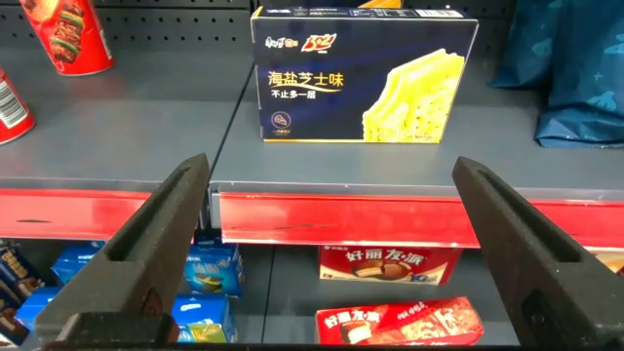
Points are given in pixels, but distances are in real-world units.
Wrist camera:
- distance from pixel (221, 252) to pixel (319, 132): 0.358 m
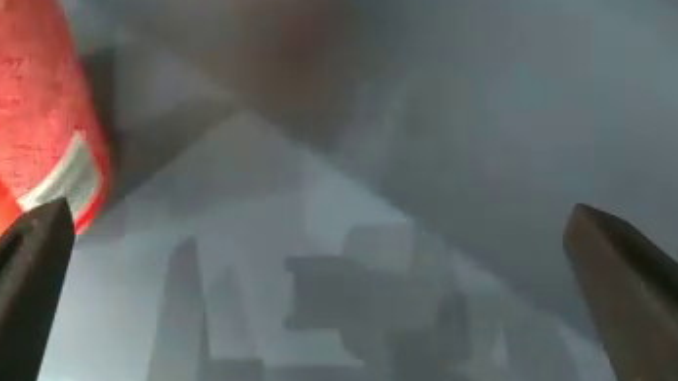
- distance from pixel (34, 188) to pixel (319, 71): 0.132 m
